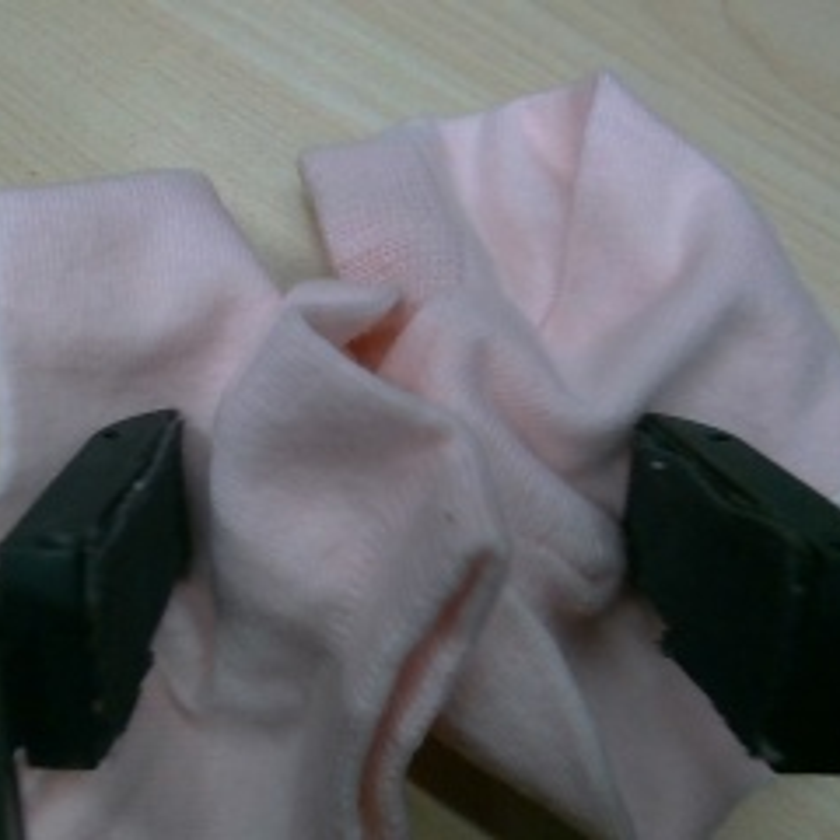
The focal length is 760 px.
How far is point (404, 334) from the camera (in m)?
0.100
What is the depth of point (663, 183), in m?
0.108
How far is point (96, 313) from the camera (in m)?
0.107
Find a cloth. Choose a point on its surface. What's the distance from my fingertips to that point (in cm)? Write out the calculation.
Where the fingertips would meet: pixel (398, 463), depth ≈ 11.2 cm
Cloth: pixel (565, 295), depth ≈ 10.8 cm
Ahead = object depth - fingertip depth = 10.8 - 11.2 = -0.4 cm
Right of the fingertips ≈ 2.3 cm
Down from the fingertips ≈ -2.4 cm
Total distance = √(ahead² + right² + down²) = √((-0.4)² + 2.3² + (-2.4)²) = 3.3 cm
